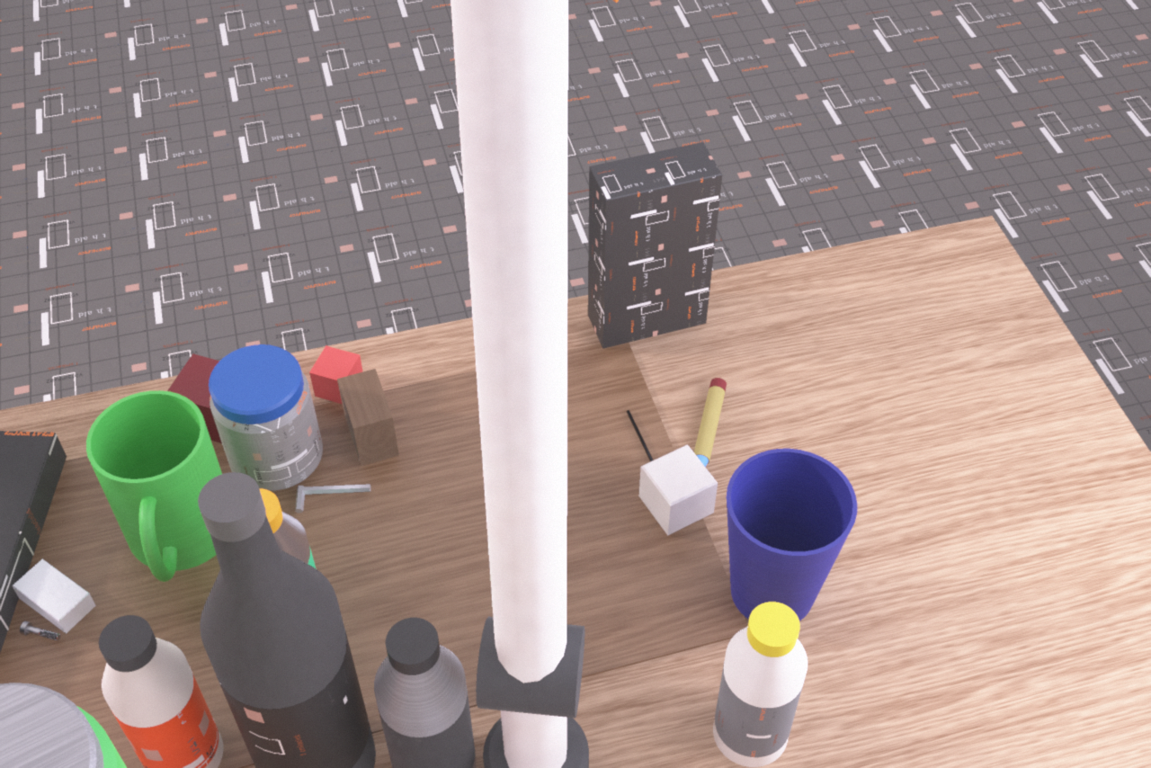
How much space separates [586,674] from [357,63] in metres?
1.955

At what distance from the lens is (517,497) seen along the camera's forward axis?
0.638m

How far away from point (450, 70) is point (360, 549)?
5.898ft

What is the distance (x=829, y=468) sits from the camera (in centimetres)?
91.5

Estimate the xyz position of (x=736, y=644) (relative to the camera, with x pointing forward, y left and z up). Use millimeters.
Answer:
(834, -98, -159)

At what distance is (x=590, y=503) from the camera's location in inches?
40.66

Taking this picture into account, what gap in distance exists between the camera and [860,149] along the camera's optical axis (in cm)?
249.9

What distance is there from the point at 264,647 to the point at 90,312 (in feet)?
5.451

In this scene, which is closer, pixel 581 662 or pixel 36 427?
pixel 581 662

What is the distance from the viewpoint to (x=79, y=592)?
0.962 meters

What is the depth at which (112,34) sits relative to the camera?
272.1 centimetres

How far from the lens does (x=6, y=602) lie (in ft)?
3.150

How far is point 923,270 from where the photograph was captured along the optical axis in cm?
119.3

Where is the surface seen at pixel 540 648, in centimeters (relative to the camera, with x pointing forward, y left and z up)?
(73.7, 1.9, -14.3)

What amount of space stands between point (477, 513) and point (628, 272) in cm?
22.1

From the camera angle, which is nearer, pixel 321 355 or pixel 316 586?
pixel 316 586

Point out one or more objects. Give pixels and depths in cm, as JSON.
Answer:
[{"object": "bolt", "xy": [29, 629], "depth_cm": 95.6}, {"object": "cup", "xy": [788, 520], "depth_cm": 96.8}]

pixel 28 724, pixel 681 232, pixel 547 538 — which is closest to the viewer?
pixel 28 724
